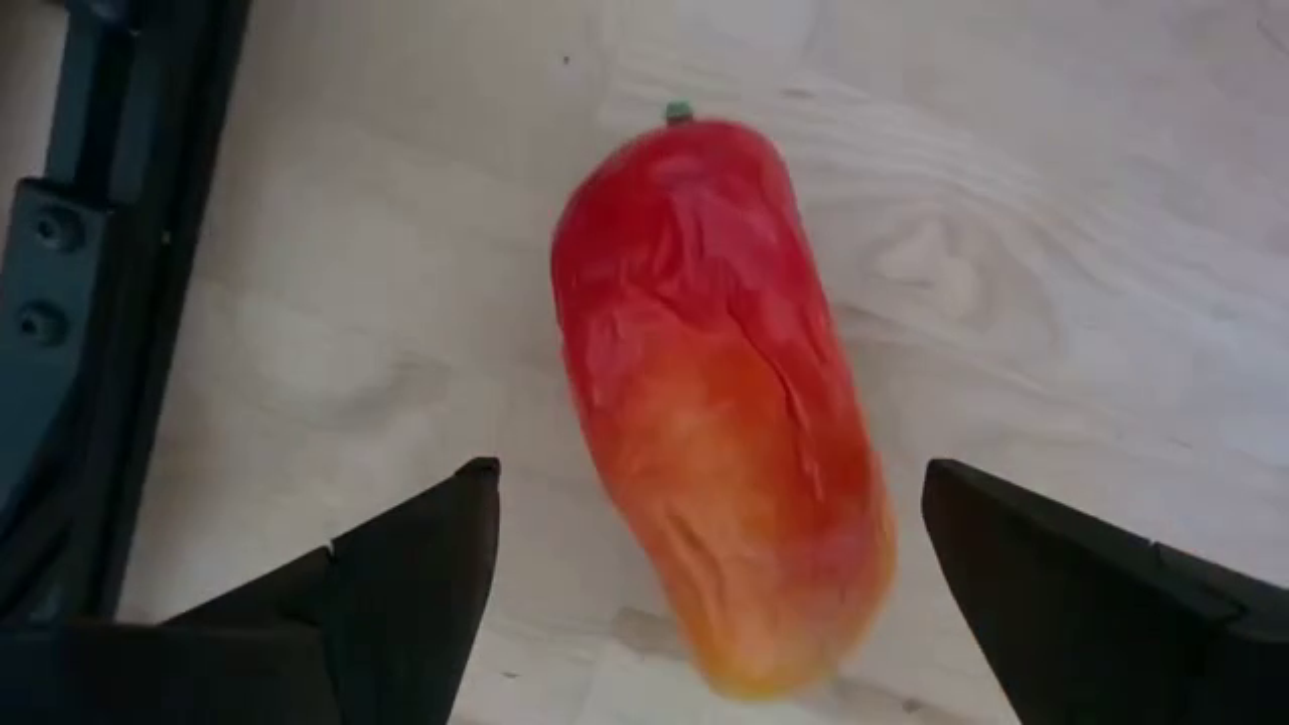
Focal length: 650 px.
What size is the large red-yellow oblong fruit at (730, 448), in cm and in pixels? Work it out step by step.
Real size ≈ 11.3 cm
Edge pixels: (635, 141), (804, 683)
Size in pixels = √((804 − 635)² + (683 − 141)²) = 568 px
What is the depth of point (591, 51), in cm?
14.9
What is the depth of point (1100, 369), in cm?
16.3
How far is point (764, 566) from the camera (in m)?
0.125
